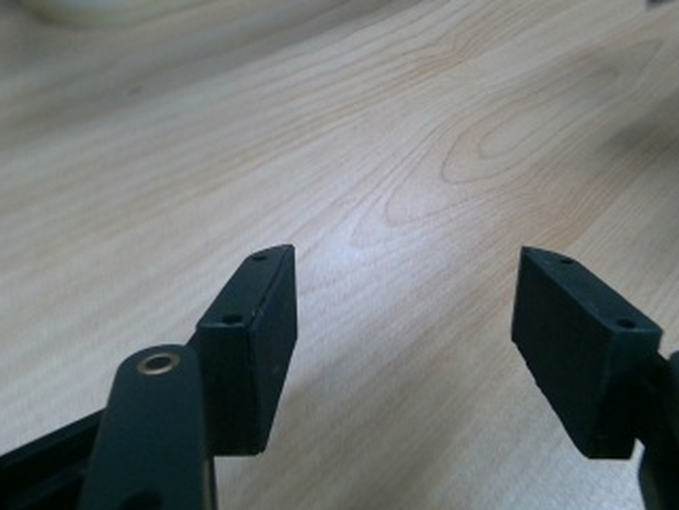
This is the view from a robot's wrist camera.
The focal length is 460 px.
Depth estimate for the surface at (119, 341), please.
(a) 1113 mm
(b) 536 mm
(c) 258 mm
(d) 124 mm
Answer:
d
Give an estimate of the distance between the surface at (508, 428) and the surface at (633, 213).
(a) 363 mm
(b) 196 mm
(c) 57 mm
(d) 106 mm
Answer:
d
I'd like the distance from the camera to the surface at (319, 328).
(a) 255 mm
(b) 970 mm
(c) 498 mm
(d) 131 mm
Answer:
d
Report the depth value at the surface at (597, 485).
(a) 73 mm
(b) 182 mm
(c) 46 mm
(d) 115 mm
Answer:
d
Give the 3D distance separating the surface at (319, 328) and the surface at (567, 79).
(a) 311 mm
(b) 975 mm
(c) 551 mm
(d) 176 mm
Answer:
d
